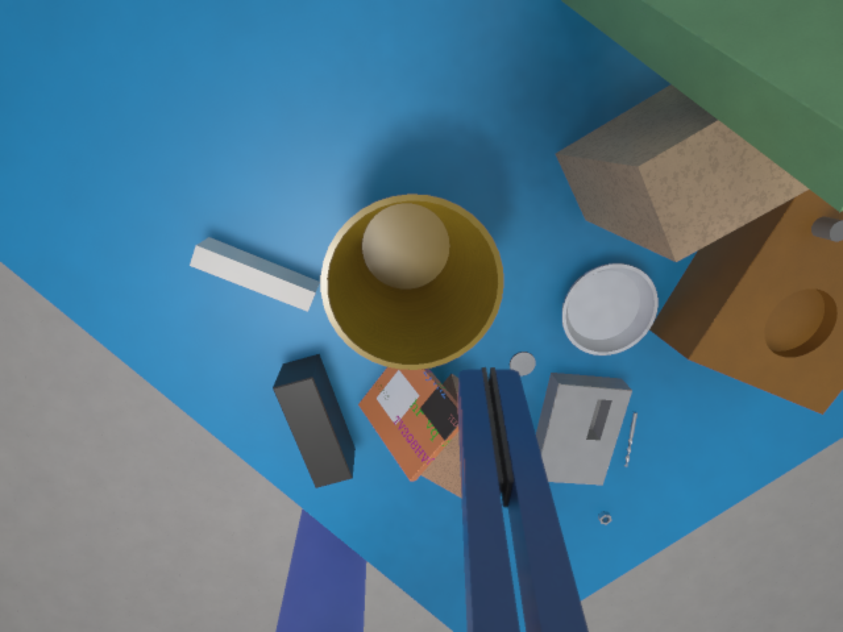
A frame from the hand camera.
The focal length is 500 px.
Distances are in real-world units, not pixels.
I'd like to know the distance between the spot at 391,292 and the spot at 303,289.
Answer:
6 cm
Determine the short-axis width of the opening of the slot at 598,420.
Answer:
1 cm
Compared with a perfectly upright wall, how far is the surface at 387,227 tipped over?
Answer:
90 degrees
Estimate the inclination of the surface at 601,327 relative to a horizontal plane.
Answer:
0 degrees
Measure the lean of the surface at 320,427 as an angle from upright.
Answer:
90 degrees
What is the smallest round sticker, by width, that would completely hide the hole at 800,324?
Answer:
5 cm
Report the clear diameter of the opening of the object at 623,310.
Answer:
6 cm
